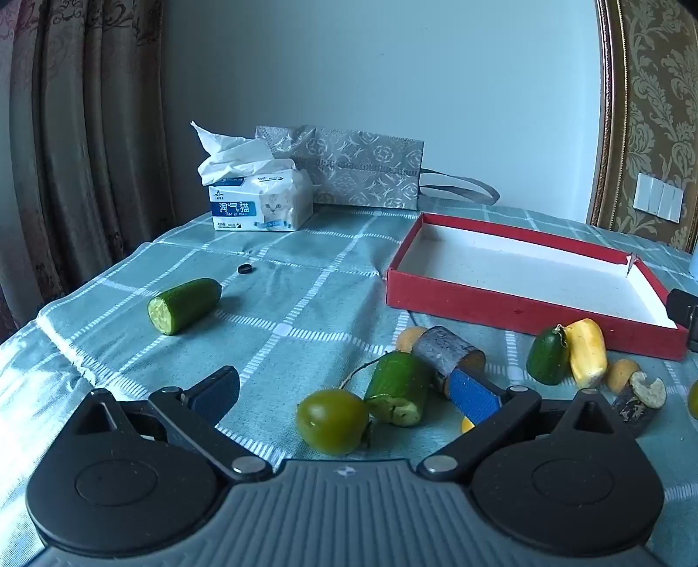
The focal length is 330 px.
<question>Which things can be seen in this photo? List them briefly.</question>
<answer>Cut vegetables, fruit, box, tissues, bag, curtain, gripper</answer>
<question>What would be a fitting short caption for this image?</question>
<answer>Gripper over a table of produce</answer>
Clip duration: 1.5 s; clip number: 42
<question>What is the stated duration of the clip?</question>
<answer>1.5 s</answer>
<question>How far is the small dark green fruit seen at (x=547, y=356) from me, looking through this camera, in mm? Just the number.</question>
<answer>182</answer>
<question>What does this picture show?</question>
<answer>A two-fingered black gripper faces a table with a checked cloth, where cut vegetables and fruit lie near an open box, a pack of tissues and a patterned bag.</answer>
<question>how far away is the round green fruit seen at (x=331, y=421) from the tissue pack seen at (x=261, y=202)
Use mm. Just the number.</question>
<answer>339</answer>
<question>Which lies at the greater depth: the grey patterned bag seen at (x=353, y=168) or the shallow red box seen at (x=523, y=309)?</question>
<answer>grey patterned bag</answer>
